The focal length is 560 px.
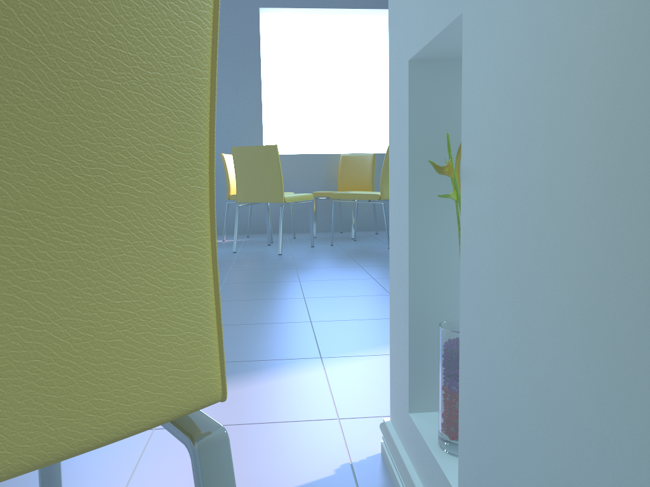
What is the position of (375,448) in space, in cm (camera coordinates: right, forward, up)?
(9, 98, -36)

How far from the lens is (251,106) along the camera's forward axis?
196 inches

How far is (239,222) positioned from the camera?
5.08m

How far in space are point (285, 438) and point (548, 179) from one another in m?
0.78

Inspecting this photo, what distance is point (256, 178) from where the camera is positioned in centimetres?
364

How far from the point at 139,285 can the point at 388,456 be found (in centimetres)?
72

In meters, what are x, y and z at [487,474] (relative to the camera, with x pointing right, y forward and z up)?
(0.15, 0.51, -0.21)

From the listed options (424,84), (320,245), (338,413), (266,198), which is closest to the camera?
(424,84)

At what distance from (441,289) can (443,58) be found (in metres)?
0.31

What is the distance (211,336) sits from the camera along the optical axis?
0.33m

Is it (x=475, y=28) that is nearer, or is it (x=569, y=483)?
(x=569, y=483)

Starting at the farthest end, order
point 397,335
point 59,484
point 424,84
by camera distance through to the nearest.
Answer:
point 397,335, point 424,84, point 59,484

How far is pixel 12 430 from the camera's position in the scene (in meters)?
0.24

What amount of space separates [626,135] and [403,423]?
2.09 feet

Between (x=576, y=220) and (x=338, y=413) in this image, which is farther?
(x=338, y=413)

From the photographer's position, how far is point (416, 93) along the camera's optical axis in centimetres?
76

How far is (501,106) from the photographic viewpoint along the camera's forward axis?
46cm

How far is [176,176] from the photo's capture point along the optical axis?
11.8 inches

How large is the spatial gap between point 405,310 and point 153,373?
56 cm

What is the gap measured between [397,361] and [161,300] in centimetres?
63

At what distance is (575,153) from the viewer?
35 centimetres

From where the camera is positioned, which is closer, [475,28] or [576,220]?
[576,220]

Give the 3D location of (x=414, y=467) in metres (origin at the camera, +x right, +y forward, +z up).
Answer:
(0.12, 0.78, -0.31)
